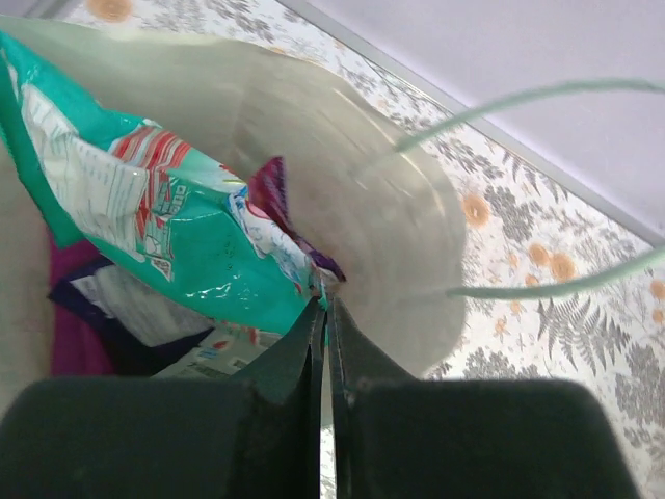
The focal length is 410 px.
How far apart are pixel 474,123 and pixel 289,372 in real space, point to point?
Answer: Roughly 53.2 cm in a straight line.
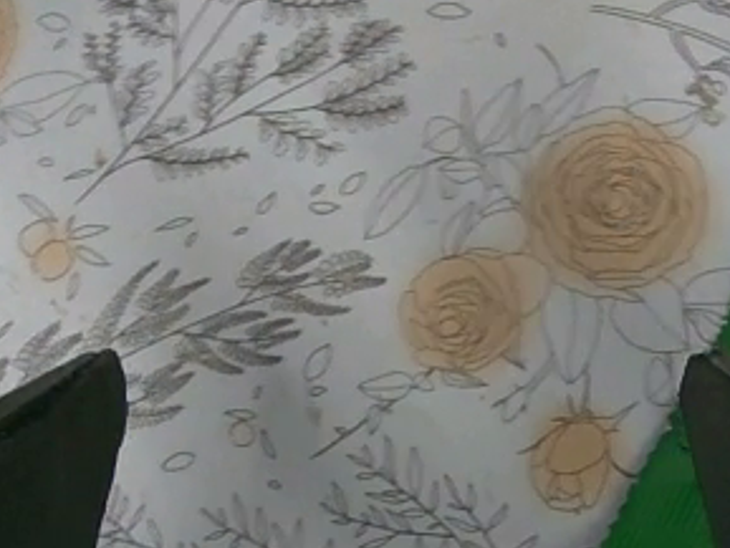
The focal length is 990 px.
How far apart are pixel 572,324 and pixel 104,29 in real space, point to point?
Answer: Roughly 14.3 cm in a straight line.
